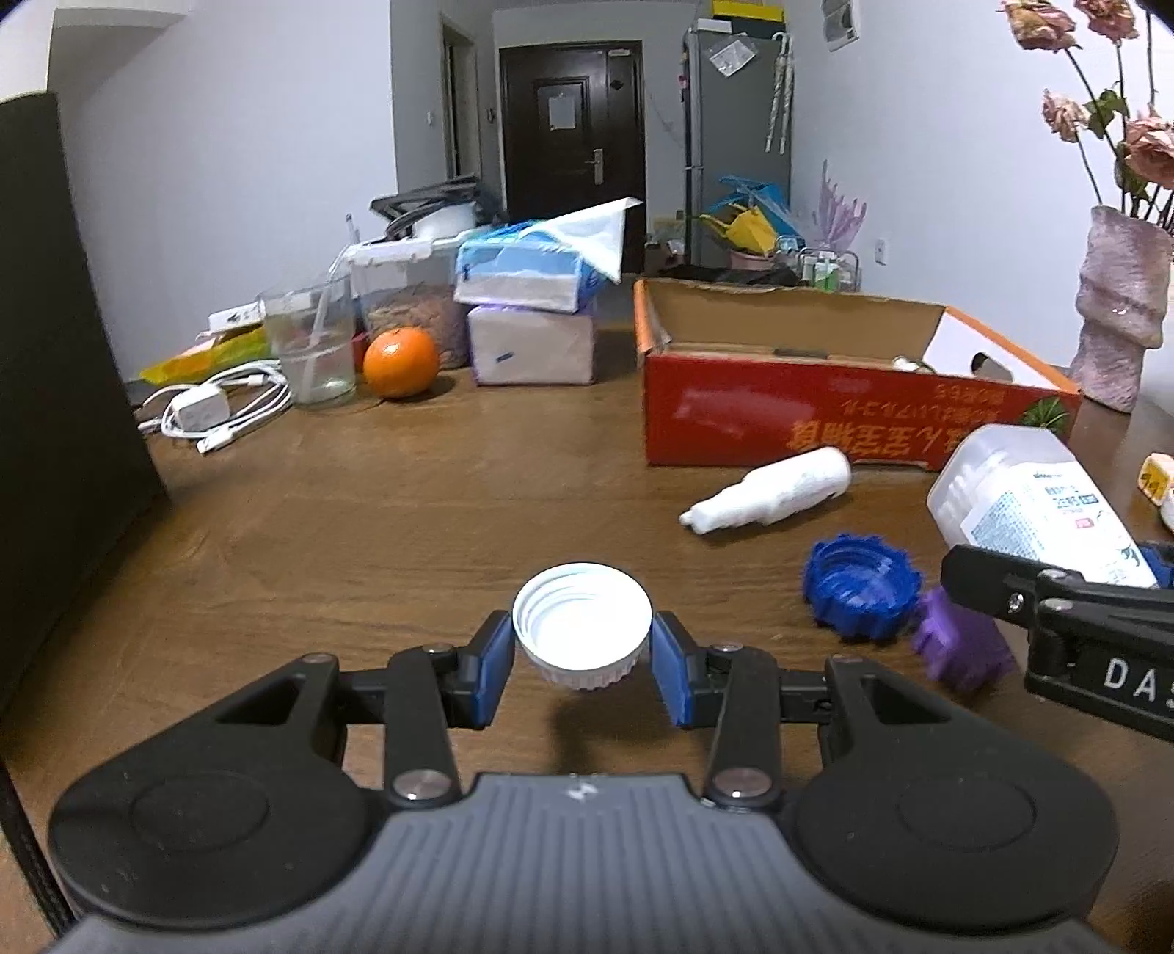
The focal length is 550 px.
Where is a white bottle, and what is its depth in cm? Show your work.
Location: (784, 488)
Endpoints: (755, 469), (776, 522)
Size in the image = sqrt((776 - 755)^2 + (522 - 469)^2) = 57 px
Physical size: about 2.9 cm
Distance from the camera = focal length * physical size / size in the image = 550 * 2.9 / 57 = 28.0 cm
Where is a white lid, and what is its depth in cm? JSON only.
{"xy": [580, 617], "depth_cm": 16.0}
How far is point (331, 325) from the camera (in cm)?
42.1
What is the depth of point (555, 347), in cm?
43.1
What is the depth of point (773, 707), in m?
0.080
